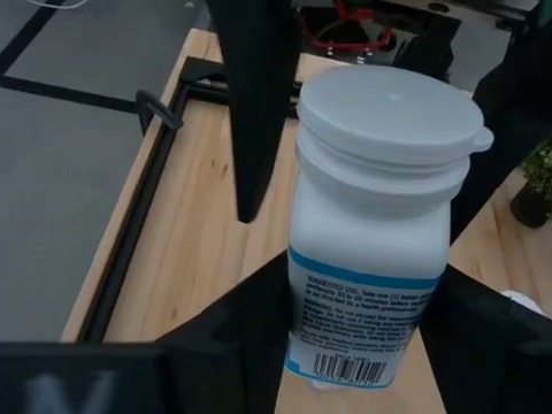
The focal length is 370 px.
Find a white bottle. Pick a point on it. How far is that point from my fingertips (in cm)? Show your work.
Where the fingertips would meet: at (358, 275), depth ≈ 11.0 cm
White bottle: at (391, 131), depth ≈ 6.8 cm
Forward = object depth - fingertip depth = 6.8 - 11.0 = -4.2 cm
Right of the fingertips ≈ 0.2 cm
Down from the fingertips ≈ -3.3 cm
Distance = √(forward² + right² + down²) = √((-4.2)² + 0.2² + (-3.3)²) = 5.3 cm
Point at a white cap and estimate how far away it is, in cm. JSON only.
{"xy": [381, 110], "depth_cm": 7.4}
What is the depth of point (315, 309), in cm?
8.7
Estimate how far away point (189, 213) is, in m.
0.497
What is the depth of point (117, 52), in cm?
177.1
